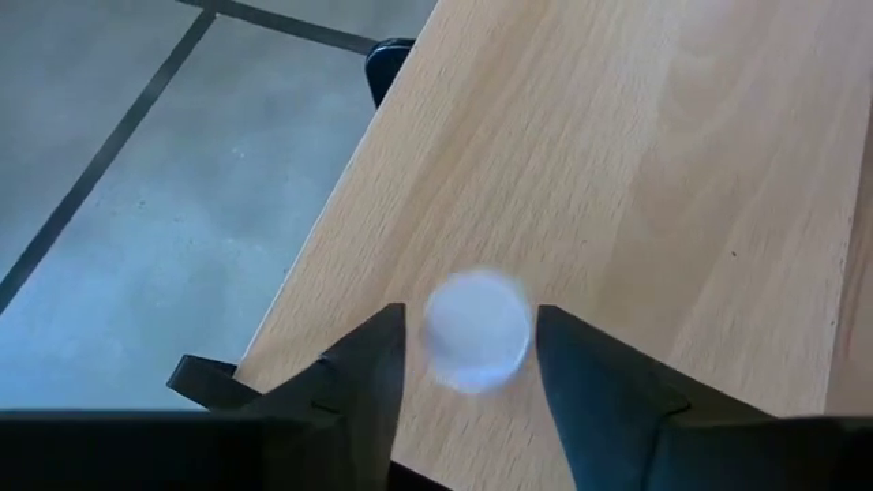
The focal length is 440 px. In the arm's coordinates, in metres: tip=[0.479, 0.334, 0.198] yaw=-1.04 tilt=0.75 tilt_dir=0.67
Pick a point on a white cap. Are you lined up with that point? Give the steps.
White cap: pixel (478, 308)
Spot straight below the gripper: (480, 326)
Error right in the image ≈ 0.000 m
Error up in the image ≈ 0.001 m
Image right, in the arm's axes = (cos(yaw), sin(yaw)) = (cos(-1.04), sin(-1.04)) = (0.506, -0.862)
Image up, in the arm's axes = (-sin(yaw), cos(yaw)) = (0.862, 0.506)
Move = error right × image right + error up × image up = 0.000 × (0.506, -0.862) + 0.001 × (0.862, 0.506) = (0.001, 0.001) m
Goal = tip + move = (0.479, 0.334) + (0.001, 0.001) = (0.480, 0.335) m
Length of the move = √(0.001² + 0.001²) = 0.001 m
Lined up (within 0.02 m)? 0.001 < 0.02, so yes
